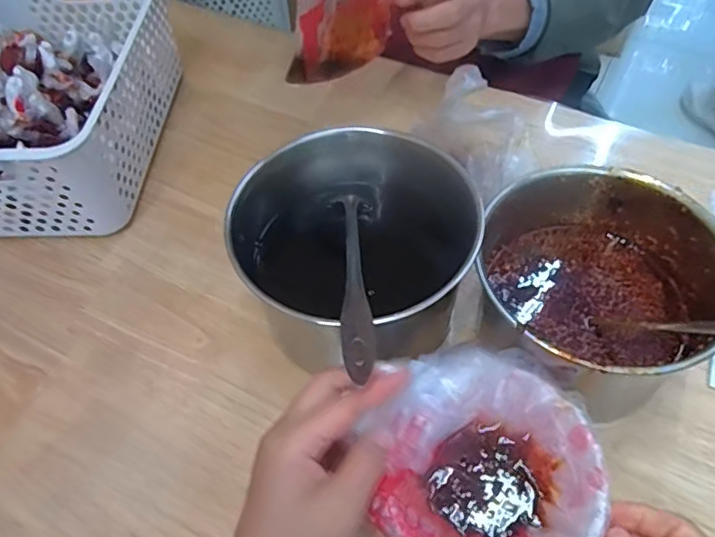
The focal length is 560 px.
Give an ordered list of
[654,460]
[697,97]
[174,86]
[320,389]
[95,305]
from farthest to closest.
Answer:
[697,97] > [174,86] > [95,305] > [654,460] > [320,389]

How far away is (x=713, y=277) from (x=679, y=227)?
1.62 inches

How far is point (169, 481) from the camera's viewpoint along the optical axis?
15.54 inches

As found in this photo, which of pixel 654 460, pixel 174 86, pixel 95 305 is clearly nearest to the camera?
pixel 654 460

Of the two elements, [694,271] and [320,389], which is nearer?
[320,389]

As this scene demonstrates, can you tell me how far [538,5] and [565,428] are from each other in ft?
1.591

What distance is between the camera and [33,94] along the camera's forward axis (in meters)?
0.543

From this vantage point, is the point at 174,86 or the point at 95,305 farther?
the point at 174,86

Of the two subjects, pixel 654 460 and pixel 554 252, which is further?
pixel 554 252

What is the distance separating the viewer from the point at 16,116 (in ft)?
1.774

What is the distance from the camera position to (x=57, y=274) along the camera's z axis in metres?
0.504

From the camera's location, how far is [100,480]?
1.285ft

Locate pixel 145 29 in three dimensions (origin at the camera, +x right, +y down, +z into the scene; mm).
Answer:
(-204, -231, 537)

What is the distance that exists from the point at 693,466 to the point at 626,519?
10.5 centimetres

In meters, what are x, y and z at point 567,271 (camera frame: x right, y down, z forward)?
(0.158, 0.002, 0.424)

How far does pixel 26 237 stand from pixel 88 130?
5.75 inches

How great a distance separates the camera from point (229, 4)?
1.043m

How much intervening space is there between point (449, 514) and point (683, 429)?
0.185 meters

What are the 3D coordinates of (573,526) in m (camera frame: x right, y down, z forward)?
(0.118, 0.140, 0.312)

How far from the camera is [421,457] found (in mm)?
323

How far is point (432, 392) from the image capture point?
32.3 centimetres

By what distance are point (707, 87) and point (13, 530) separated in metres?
1.725

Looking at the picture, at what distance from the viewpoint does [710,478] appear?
0.377 metres
